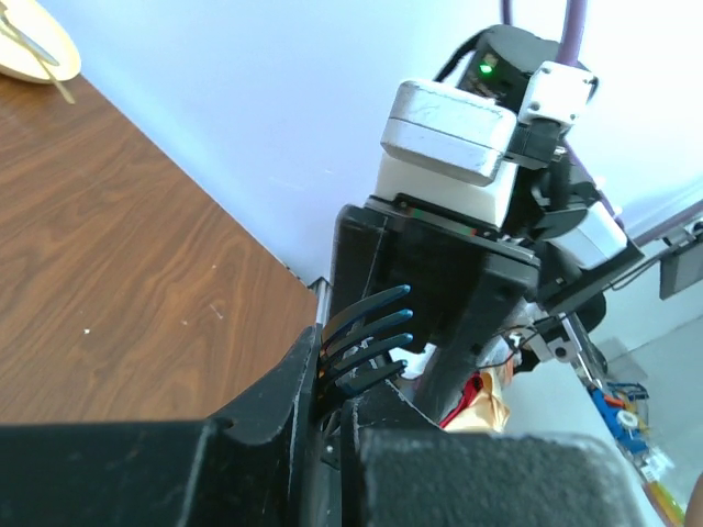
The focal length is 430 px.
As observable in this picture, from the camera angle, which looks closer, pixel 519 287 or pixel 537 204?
pixel 519 287

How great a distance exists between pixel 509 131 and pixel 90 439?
146 mm

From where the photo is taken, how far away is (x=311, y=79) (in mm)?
696

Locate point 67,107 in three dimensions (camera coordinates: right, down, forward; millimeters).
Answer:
(-394, -217, 572)

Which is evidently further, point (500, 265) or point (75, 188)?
point (75, 188)

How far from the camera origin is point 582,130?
716 mm

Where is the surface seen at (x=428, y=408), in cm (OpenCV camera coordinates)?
(3.4, 6.9, 20.7)

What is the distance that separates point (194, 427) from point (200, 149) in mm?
800

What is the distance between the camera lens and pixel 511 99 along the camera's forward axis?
210mm

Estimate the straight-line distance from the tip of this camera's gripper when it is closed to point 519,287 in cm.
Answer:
8.2

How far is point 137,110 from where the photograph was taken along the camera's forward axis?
0.72 m

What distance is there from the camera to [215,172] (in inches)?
30.53

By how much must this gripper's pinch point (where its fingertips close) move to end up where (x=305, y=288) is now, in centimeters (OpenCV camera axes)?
(-9.3, 1.6, 67.5)

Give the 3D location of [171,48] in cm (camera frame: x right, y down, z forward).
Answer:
(-29.7, -34.7, 67.4)

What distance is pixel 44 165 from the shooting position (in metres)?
0.49

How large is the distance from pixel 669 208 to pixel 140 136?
936 mm

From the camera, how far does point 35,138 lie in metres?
0.50

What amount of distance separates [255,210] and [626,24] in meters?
0.67

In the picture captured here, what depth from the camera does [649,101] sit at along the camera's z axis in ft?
2.27

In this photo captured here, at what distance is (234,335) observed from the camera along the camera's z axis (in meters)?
0.58

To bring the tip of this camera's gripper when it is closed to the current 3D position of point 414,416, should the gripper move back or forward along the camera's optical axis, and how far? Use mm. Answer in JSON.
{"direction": "back", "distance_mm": 72}

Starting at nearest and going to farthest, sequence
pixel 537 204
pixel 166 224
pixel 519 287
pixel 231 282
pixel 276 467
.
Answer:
1. pixel 276 467
2. pixel 519 287
3. pixel 537 204
4. pixel 166 224
5. pixel 231 282

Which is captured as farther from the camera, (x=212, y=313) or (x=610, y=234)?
(x=212, y=313)

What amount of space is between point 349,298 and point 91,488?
17.4 cm

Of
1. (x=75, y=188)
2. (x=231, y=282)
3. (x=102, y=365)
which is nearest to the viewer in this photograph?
(x=102, y=365)

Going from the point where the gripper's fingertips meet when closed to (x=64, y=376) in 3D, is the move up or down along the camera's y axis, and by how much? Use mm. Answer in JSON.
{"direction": "down", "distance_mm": 71}

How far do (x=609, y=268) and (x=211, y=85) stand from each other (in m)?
0.64
